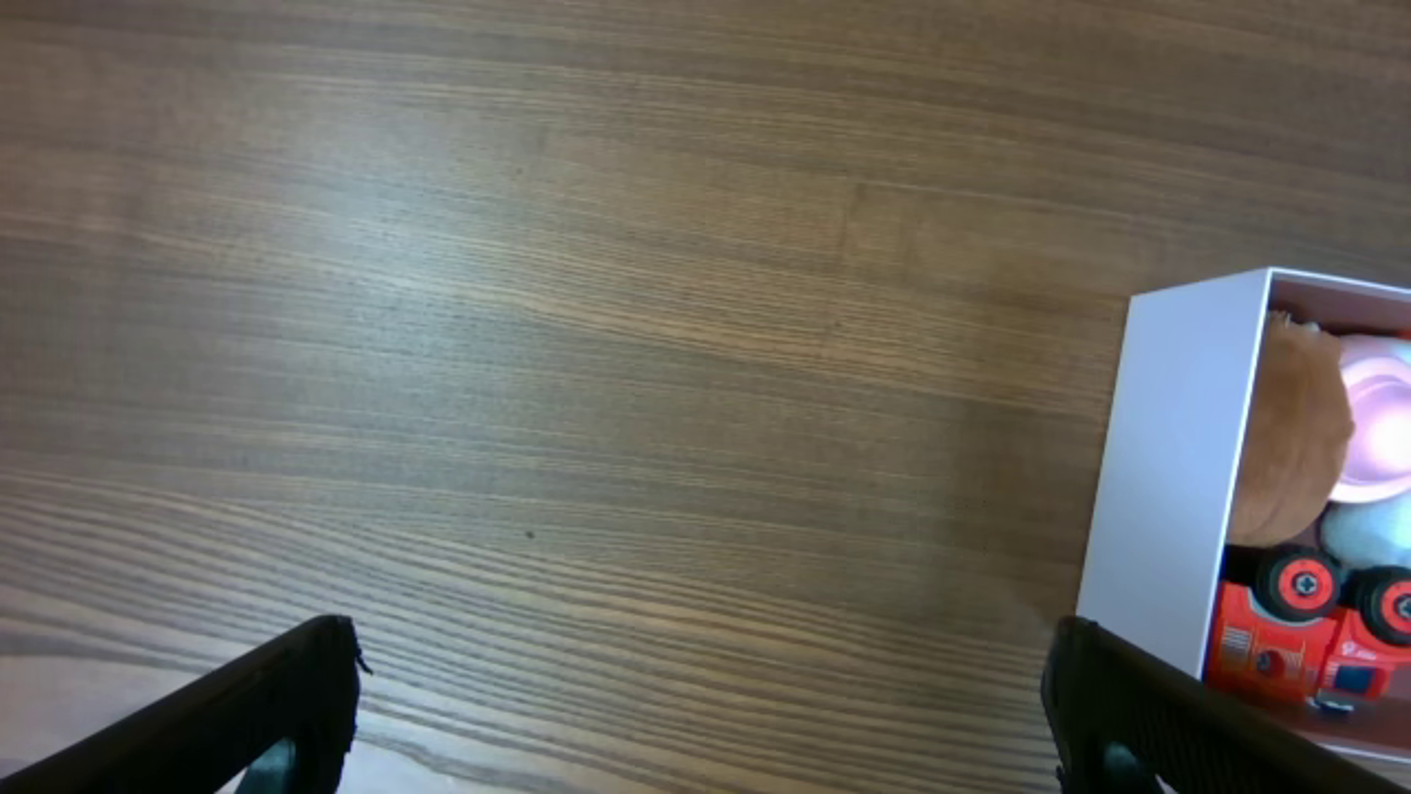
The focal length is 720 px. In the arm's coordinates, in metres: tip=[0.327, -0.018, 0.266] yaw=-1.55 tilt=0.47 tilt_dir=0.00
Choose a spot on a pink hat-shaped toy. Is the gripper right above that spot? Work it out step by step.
Pink hat-shaped toy: at (1374, 477)
Spot straight below the gripper: (697, 471)
Offset right in the image ≈ 0.307 m
Offset up in the image ≈ 0.005 m
Image right, in the arm's axes = (cos(yaw), sin(yaw)) = (cos(-1.55), sin(-1.55)) = (0.021, -1.000)
Image up, in the arm's axes = (-sin(yaw), cos(yaw)) = (1.000, 0.021)
Move = offset right · image right + offset up · image up = 0.307 · (0.021, -1.000) + 0.005 · (1.000, 0.021) = (0.011, -0.307) m
New position = tip + move = (0.327, -0.018) + (0.011, -0.307) = (0.338, -0.325) m
Distance to move = √(0.011² + (-0.307)²) = 0.307 m
Lined up (within 0.02 m)? 0.307 ≥ 0.02, so no
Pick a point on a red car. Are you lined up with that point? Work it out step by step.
Red car: at (1310, 636)
Spot straight below the gripper: (697, 471)
Offset right in the image ≈ 0.278 m
Offset up in the image ≈ -0.067 m
Image right, in the arm's axes = (cos(yaw), sin(yaw)) = (cos(-1.55), sin(-1.55)) = (0.021, -1.000)
Image up, in the arm's axes = (-sin(yaw), cos(yaw)) = (1.000, 0.021)
Move = offset right · image right + offset up · image up = 0.278 · (0.021, -1.000) + (-0.067) · (1.000, 0.021) = (-0.061, -0.279) m
New position = tip + move = (0.327, -0.018) + (-0.061, -0.279) = (0.266, -0.297) m
Distance to move = √((-0.061)² + (-0.279)²) = 0.286 m
Lined up (within 0.02 m)? 0.286 ≥ 0.02, so no
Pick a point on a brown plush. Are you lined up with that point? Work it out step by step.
Brown plush: at (1301, 409)
Spot straight below the gripper: (697, 471)
Offset right in the image ≈ 0.250 m
Offset up in the image ≈ 0.036 m
Image right, in the arm's axes = (cos(yaw), sin(yaw)) = (cos(-1.55), sin(-1.55)) = (0.021, -1.000)
Image up, in the arm's axes = (-sin(yaw), cos(yaw)) = (1.000, 0.021)
Move = offset right · image right + offset up · image up = 0.250 · (0.021, -1.000) + 0.036 · (1.000, 0.021) = (0.041, -0.249) m
New position = tip + move = (0.327, -0.018) + (0.041, -0.249) = (0.368, -0.267) m
Distance to move = √(0.041² + (-0.249)²) = 0.252 m
Lined up (within 0.02 m)? 0.252 ≥ 0.02, so no
